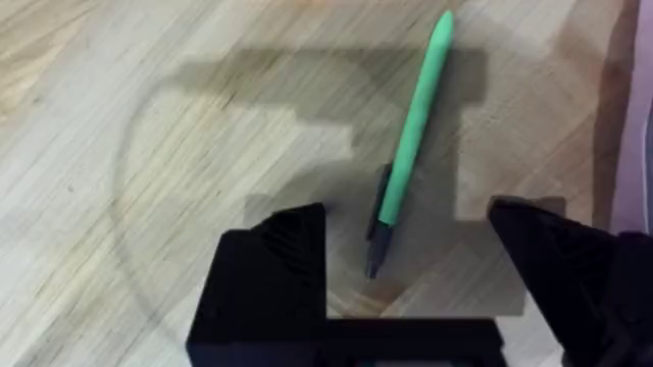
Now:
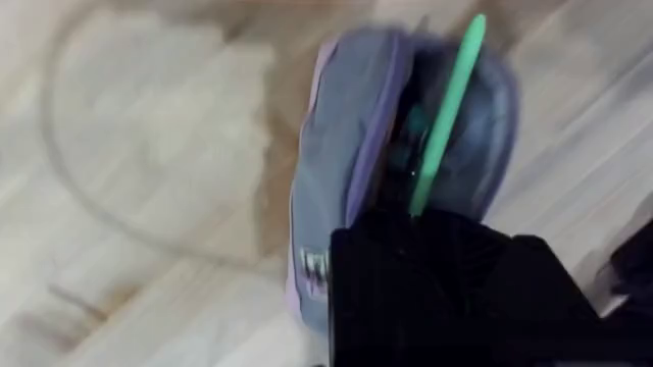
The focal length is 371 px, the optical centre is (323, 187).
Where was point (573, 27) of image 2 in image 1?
out of view
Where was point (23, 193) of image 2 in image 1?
[286, 163]
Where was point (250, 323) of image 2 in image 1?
[538, 338]
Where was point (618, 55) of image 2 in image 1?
out of view
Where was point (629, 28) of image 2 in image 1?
out of view
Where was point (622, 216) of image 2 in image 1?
out of view
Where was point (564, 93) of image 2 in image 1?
out of view
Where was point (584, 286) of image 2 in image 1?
out of view
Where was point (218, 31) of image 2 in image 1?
out of view
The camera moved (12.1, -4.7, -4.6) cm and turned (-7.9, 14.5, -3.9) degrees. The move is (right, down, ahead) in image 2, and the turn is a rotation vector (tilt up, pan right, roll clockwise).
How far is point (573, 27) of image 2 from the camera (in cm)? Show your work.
In image 1: out of view, so can't triangulate
Estimated depth ~ 29.2 cm
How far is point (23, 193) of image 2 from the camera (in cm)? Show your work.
In image 1: (286, 163)
Lens distortion: small
Without the rotation = (286, 163) rotated by (7.9, -14.5, 3.9) degrees = (188, 101)
Disparity in x = 188 - 23 = 165 px
Pixels from centre = 188 - 323 = -135 px
Depth = (focal length * move right - pixels from centre * move ahead) / disparity = (371 * 12.1 - (-135) * (-4.6)) / 165 = (4489.1 - 621) / 165 = 3868.1 / 165 = 23.4 cm
